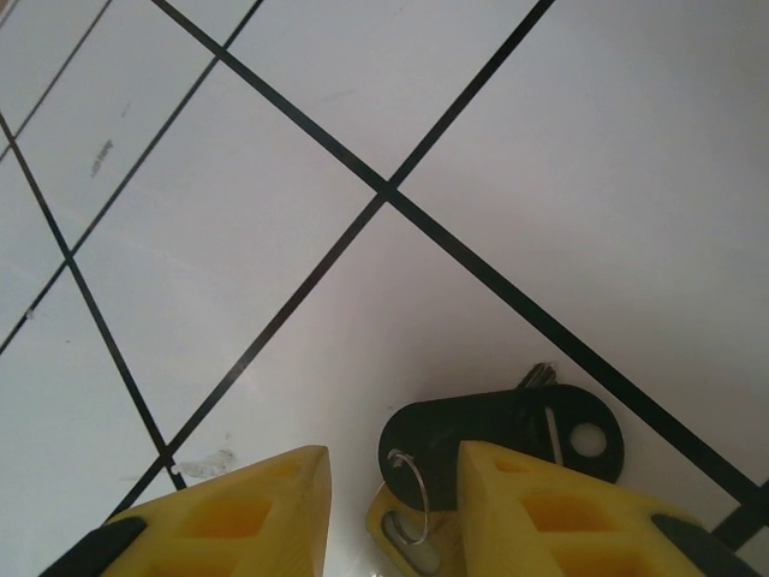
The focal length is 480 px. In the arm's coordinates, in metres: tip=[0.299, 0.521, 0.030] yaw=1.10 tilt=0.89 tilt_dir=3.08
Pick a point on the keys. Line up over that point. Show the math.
Keys: at (481, 427)
Spot straight below the gripper: (412, 467)
Error right in the picture ≈ 0.016 m
Error up in the picture ≈ 0.007 m
Picture right, in the arm's axes = (cos(yaw), sin(yaw)) = (cos(1.10), sin(1.10)) = (0.454, 0.891)
Picture up, in the arm's axes = (-sin(yaw), cos(yaw)) = (-0.891, 0.454)
Move = error right × picture right + error up × picture up = 0.016 × (0.454, 0.891) + 0.007 × (-0.891, 0.454) = (0.001, 0.017) m
Goal = tip + move = (0.299, 0.521) + (0.001, 0.017) = (0.300, 0.538) m
Distance to move = √(0.001² + 0.017²) = 0.017 m
Lined up to begin with (within 0.02 m)? 0.017 < 0.02, so yes
